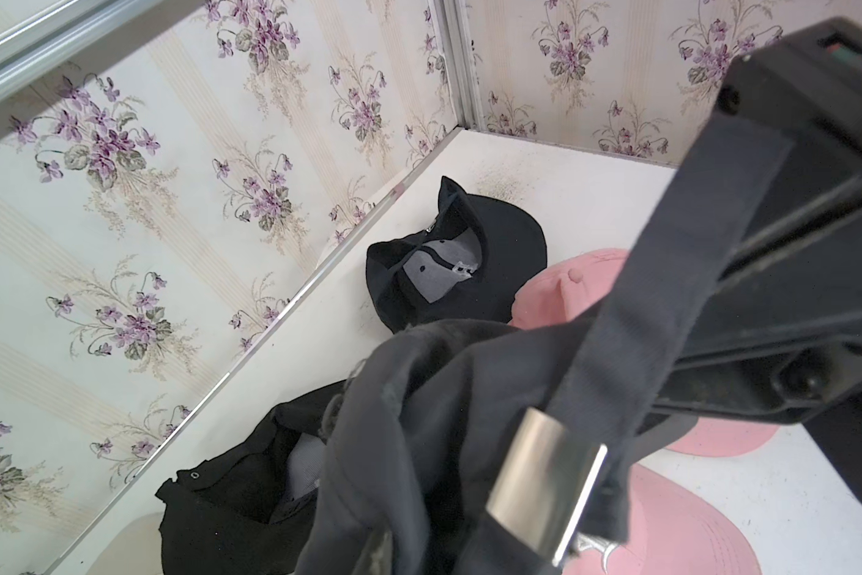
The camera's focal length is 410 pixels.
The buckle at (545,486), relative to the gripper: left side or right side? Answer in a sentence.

With respect to the fingers, the buckle at (545,486) is located on the right.

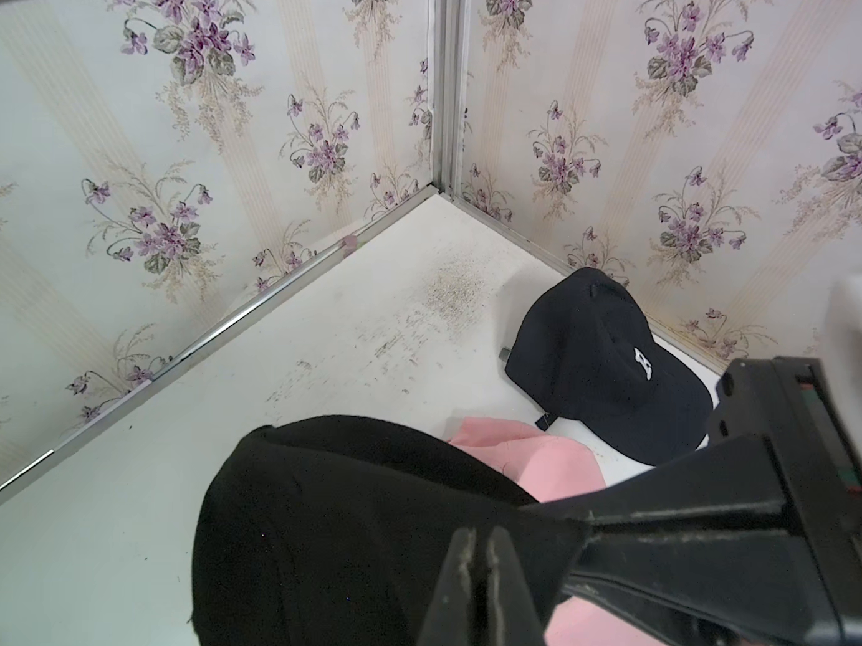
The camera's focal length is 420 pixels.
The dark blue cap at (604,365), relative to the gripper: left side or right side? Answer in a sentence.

With respect to the fingers, the dark blue cap at (604,365) is located on the right.

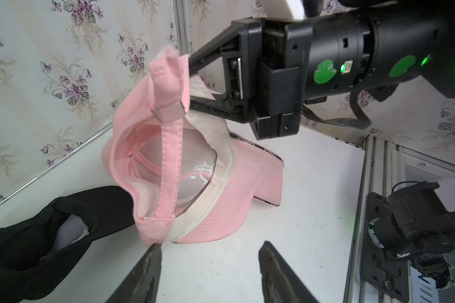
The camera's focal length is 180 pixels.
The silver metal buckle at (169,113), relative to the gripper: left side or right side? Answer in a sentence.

With respect to the fingers, the silver metal buckle at (169,113) is located on the left.

